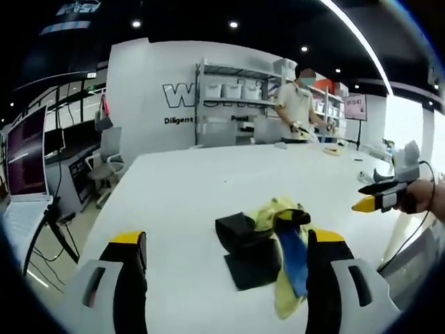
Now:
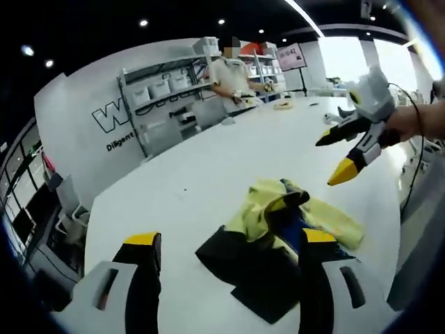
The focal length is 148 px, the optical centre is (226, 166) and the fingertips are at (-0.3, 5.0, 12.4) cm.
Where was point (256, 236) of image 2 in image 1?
[261, 228]
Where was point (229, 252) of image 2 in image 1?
[240, 229]
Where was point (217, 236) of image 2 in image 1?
[237, 216]
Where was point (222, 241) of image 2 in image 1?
[239, 220]
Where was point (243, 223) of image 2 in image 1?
[257, 216]
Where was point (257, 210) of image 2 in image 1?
[270, 211]
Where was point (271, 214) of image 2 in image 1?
[278, 219]
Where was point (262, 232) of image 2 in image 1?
[267, 227]
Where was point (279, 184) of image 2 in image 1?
[295, 205]
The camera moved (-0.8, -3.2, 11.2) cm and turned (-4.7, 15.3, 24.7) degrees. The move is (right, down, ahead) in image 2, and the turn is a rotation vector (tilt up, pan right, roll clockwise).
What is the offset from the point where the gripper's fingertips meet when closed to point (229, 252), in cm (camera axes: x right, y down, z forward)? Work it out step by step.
Same point in image 1: (240, 229)
Lens distortion: too large to triangulate
Estimated depth: about 20.5 cm
Right of the camera: about 0.6 cm
Down from the camera: about 13.5 cm
From the fingertips = (right, down, depth) - fingertips = (0.6, 13.5, 20.5) - (-0.3, 5.0, 12.4) = (0.9, 8.5, 8.1) cm
Would the fingertips close on that exact spot? no
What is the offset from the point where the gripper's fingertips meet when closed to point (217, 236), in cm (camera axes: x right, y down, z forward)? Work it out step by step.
Same point in image 1: (237, 216)
Lens distortion: too large to triangulate
Estimated depth: about 23.6 cm
Right of the camera: about -1.4 cm
Down from the camera: about 12.2 cm
From the fingertips = (right, down, depth) - fingertips = (-1.4, 12.2, 23.6) - (-0.3, 5.0, 12.4) = (-1.1, 7.2, 11.2) cm
Would the fingertips close on that exact spot? no
